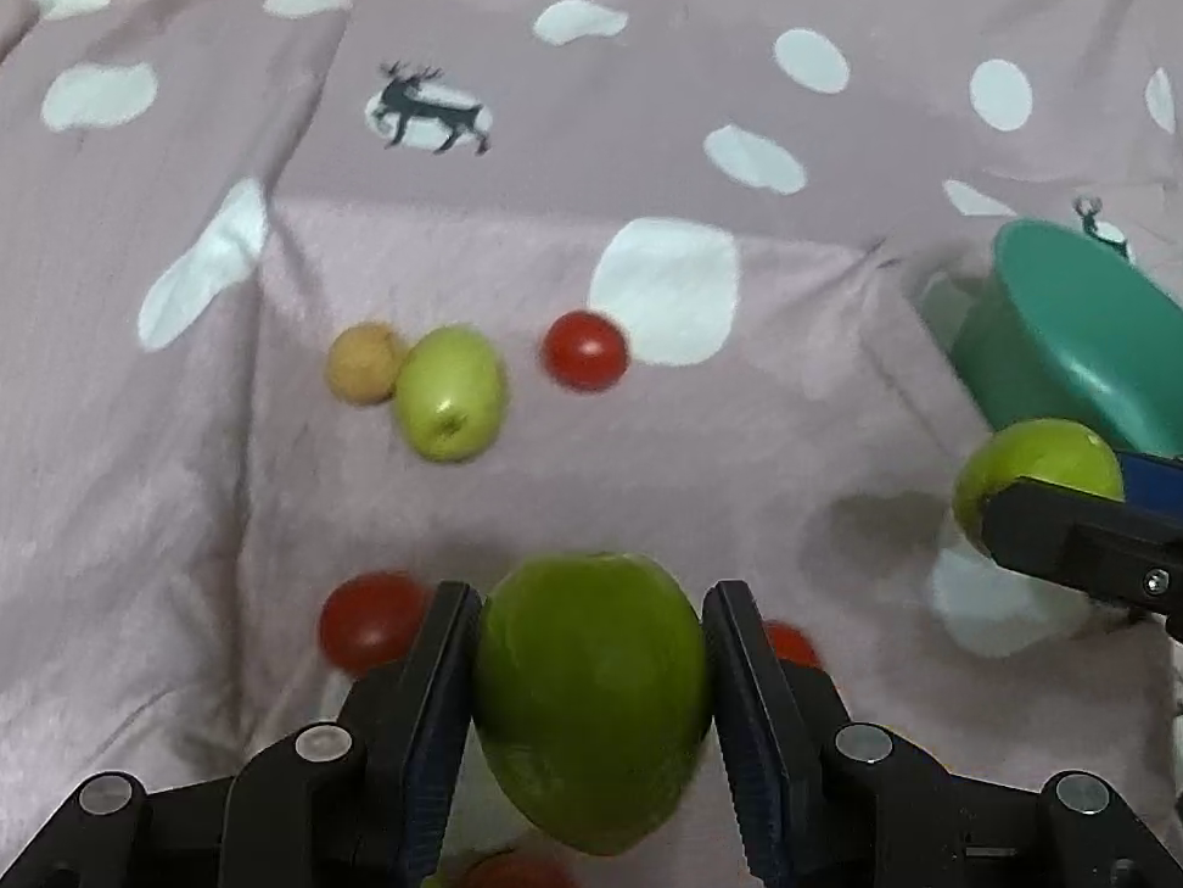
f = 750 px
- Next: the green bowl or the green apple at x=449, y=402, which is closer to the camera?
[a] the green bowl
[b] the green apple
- b
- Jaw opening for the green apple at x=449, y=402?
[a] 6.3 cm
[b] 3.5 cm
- b
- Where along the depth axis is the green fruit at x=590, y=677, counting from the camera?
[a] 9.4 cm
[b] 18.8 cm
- a
